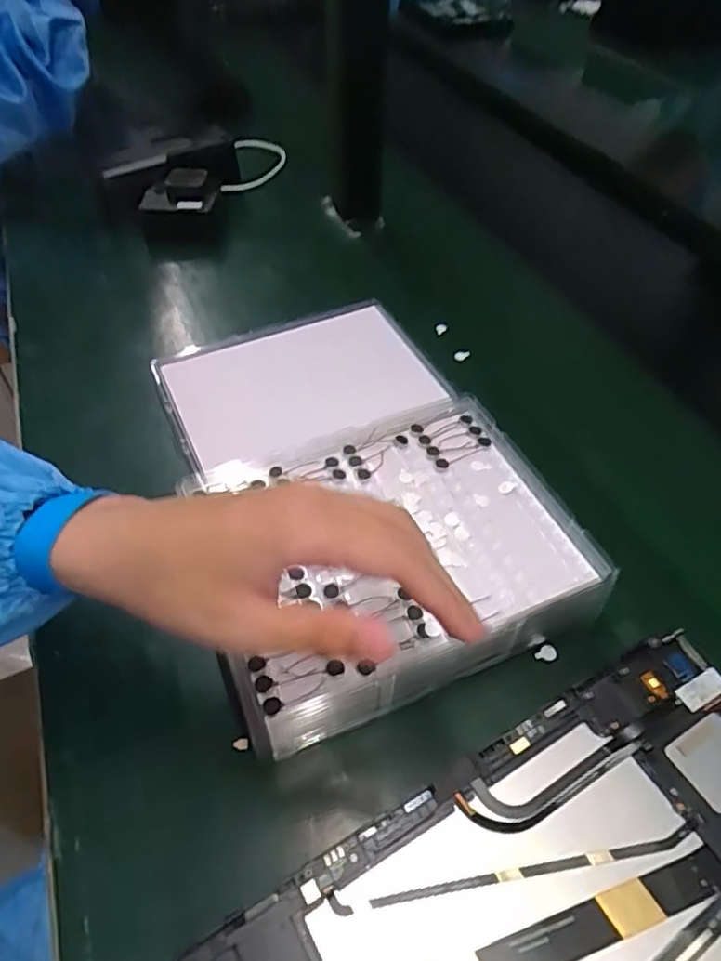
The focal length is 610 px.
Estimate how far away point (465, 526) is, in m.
0.351
